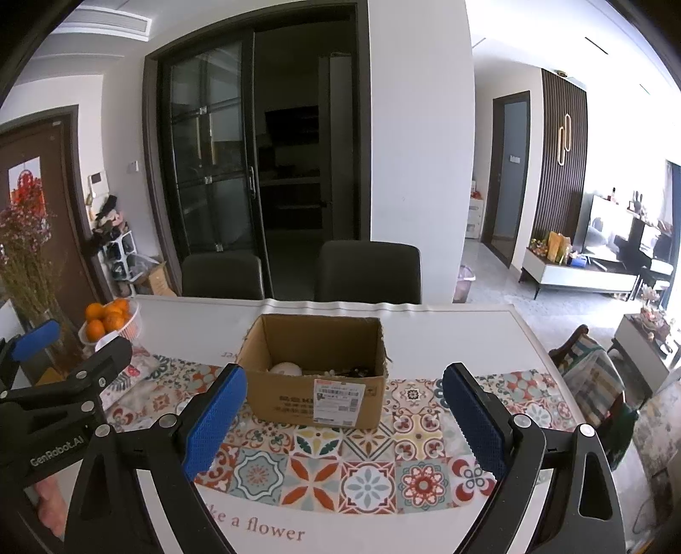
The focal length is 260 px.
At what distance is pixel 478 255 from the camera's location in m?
3.017

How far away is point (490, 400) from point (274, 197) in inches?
140.71

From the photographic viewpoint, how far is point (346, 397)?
0.384 meters

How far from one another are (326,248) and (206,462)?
90.1 centimetres

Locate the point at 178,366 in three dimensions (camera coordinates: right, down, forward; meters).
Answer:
(-0.426, 0.187, 0.558)

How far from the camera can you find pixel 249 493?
1.044 ft

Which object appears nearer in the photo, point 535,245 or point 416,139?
point 416,139

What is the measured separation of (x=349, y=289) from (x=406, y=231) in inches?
29.95

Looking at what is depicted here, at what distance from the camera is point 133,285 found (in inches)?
64.43

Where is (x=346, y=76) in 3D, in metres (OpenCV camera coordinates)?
(0.015, -1.343, 1.212)

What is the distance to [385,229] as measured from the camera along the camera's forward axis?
4.973 feet

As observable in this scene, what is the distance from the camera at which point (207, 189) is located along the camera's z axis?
1.554 metres

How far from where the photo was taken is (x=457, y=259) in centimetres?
159.5

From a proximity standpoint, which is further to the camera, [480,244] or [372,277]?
[480,244]

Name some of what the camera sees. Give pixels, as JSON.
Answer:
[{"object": "cardboard box", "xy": [317, 375]}]

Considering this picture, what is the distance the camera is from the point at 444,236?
1.519 meters

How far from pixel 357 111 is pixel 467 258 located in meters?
2.297

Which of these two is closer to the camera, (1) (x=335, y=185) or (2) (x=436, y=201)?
(2) (x=436, y=201)
